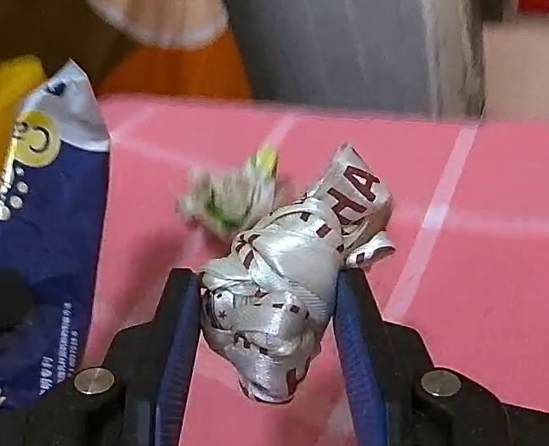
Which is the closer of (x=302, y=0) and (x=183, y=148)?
(x=183, y=148)

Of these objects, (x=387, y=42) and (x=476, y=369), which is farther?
(x=387, y=42)

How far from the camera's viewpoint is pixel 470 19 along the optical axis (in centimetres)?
58.9

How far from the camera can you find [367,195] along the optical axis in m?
0.137

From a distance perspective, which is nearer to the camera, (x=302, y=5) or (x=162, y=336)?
(x=162, y=336)

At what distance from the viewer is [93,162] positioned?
0.525 feet

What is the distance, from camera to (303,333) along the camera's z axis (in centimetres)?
10.9

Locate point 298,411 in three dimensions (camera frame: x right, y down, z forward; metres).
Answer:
(0.008, 0.065, 0.172)

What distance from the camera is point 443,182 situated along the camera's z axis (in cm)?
23.3

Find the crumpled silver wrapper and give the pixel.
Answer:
(291, 269)

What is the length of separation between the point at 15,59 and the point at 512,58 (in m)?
1.120

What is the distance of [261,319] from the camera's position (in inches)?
4.22

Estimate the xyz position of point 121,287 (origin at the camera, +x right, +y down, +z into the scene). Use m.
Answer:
(-0.070, 0.031, 0.233)

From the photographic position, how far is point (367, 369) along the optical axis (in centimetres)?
8.3

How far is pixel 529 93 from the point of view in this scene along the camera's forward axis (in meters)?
1.011

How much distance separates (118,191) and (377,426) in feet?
0.774

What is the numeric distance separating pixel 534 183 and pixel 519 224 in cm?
2.7

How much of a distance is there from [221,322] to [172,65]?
1.404ft
